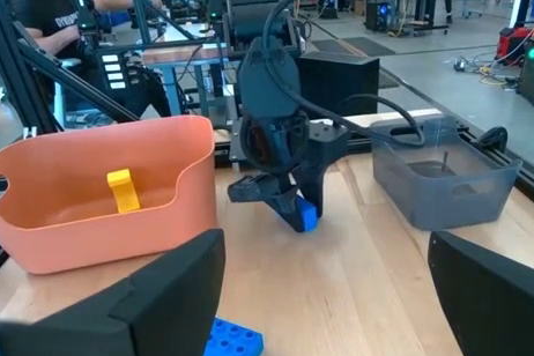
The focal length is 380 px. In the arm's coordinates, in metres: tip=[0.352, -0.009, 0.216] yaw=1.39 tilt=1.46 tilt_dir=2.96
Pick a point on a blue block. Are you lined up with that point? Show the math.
Blue block: pixel (309, 219)
Going straight down, the gripper lands: below the image
Gap right in the image ~ -0.003 m
Gap up in the image ~ 0.320 m
Image right, in the arm's axes = (cos(yaw), sin(yaw)) = (cos(1.39), sin(1.39)) = (0.180, 0.984)
Image up, in the arm's axes = (-sin(yaw), cos(yaw)) = (-0.984, 0.180)
Move = gap right * image right + gap up * image up = -0.003 * (0.180, 0.984) + 0.320 * (-0.984, 0.180) = (-0.315, 0.055) m
New position = tip + move = (0.352, -0.009) + (-0.315, 0.055) = (0.037, 0.046) m
Length of the move = sqrt((-0.315)**2 + 0.055**2) = 0.320 m
Lined up (within 0.02 m)? 0.320 >= 0.02, so no
